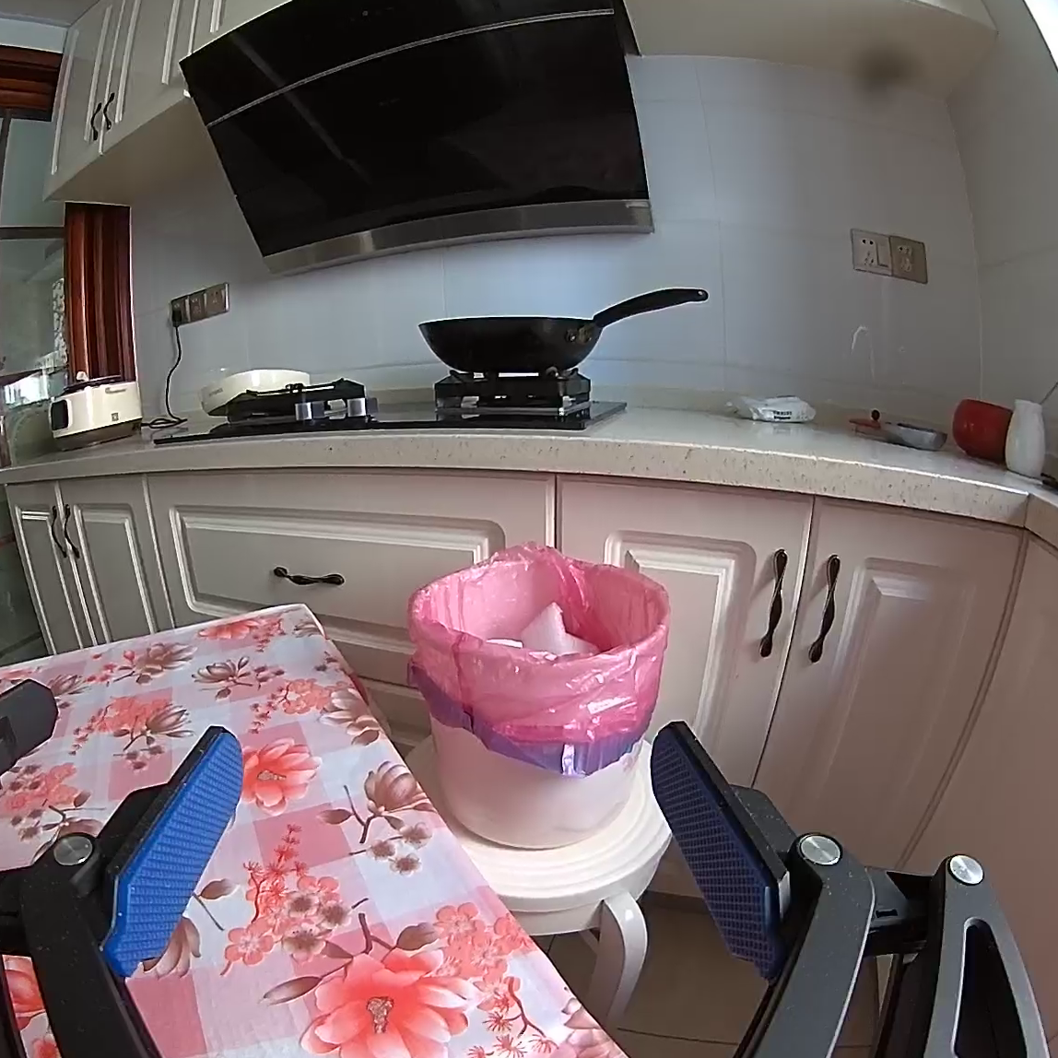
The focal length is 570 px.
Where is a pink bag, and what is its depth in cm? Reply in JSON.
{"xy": [570, 716], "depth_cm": 41.5}
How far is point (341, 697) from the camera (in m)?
0.506
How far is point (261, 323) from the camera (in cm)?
137.2
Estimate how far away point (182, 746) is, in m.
0.431
